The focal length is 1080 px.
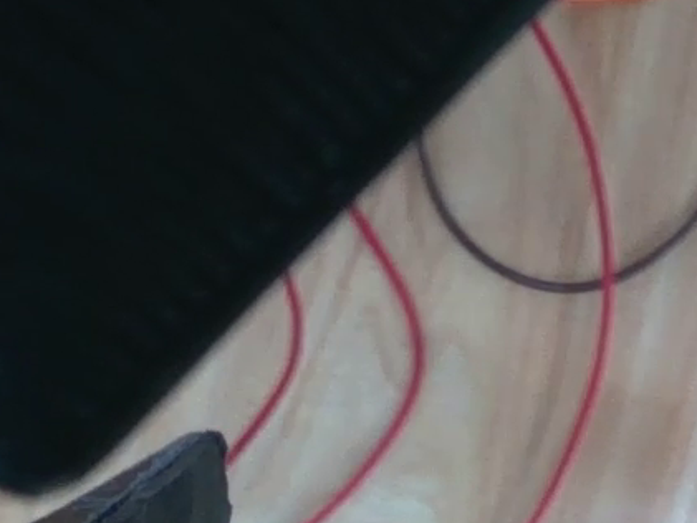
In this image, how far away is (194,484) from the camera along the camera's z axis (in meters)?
0.132

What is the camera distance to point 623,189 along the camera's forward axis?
0.190 m

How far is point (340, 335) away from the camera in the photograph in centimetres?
20.1

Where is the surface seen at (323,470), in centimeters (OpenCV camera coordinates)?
(-0.4, 3.9, 20.3)

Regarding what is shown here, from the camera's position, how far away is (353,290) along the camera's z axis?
0.200 meters

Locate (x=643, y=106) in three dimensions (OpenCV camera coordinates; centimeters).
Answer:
(5.3, -2.8, 18.9)

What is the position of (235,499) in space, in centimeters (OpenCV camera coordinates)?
(-2.1, 4.5, 20.6)

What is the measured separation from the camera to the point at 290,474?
0.668 feet

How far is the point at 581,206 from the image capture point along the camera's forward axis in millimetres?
191

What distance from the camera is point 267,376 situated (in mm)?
203

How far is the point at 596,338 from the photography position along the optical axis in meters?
0.192

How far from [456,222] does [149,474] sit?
87mm

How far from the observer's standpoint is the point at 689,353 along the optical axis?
0.621ft
